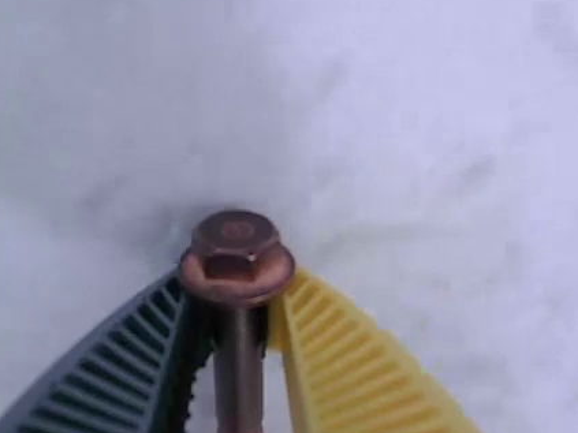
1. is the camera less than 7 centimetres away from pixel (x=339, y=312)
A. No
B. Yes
A.
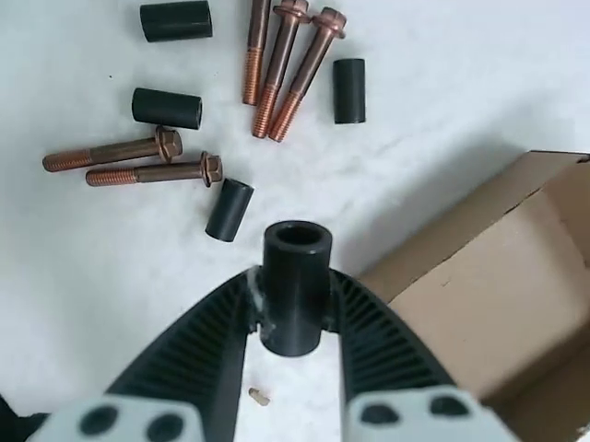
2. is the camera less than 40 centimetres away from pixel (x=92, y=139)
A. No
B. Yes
B.
